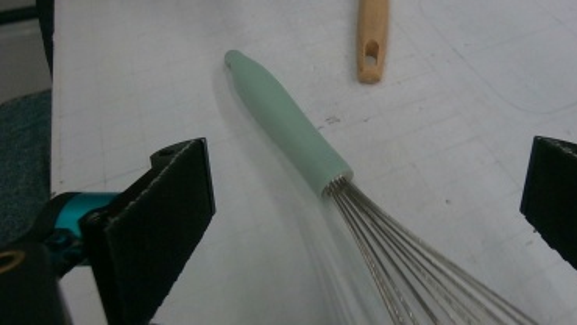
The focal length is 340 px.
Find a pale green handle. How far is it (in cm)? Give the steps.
Position in the image: (283, 121)
Edges: (268, 133), (299, 107)
Span in the image = √((299 − 268)² + (133 − 107)²) = 40 px
Real span ≈ 2.4 cm
Distance = focal length × real span ÷ span in the image = 340 × 2.4 ÷ 40 = 20.4 cm
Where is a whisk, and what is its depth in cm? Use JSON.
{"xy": [431, 292], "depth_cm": 16.0}
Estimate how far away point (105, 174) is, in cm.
19.2
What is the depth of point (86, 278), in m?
0.161
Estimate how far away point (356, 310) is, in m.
0.156
